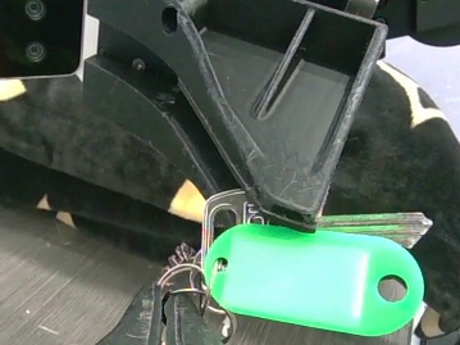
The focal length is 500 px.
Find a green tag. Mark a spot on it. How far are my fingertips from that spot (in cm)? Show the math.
Where the fingertips would meet: at (160, 299), depth ≈ 14.9 cm
Green tag: at (272, 272), depth ≈ 11.6 cm
Ahead = object depth − fingertip depth = 11.6 − 14.9 = -3.3 cm
Right of the fingertips ≈ 2.6 cm
Down from the fingertips ≈ -1.0 cm
Distance = √(ahead² + right² + down²) = √((-3.3)² + 2.6² + (-1.0)²) = 4.3 cm
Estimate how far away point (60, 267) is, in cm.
44.9
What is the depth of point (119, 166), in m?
0.396
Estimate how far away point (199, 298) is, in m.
0.140
